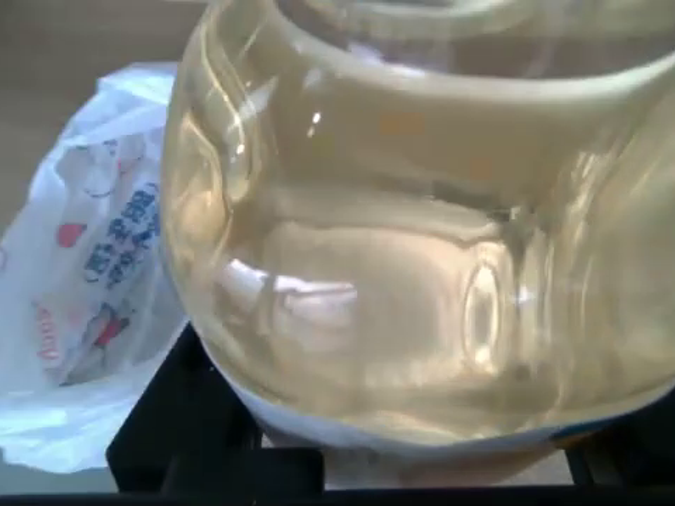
Q1. depth from camera for pixel (45,308)
(in meters)
A1. 0.413 m.

Q2. Could you tell me how far apart pixel (101,255) and pixel (79,194) really are, in meters?
A2. 0.061 m.

Q3. Say the depth of pixel (79,194). (in meters)
A3. 0.435 m.

